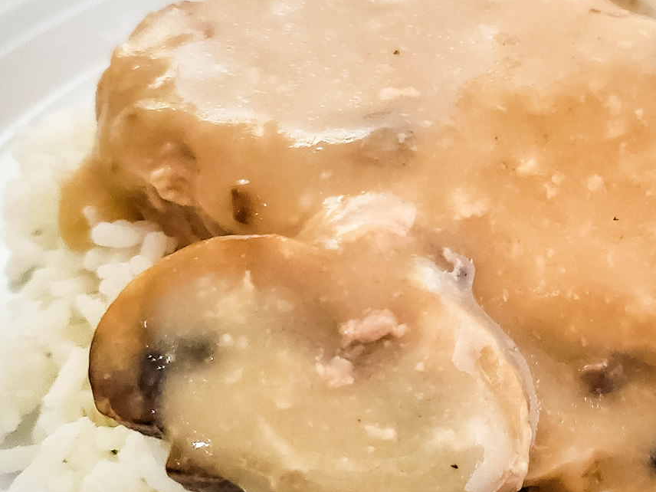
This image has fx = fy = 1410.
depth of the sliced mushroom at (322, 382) 186 mm.
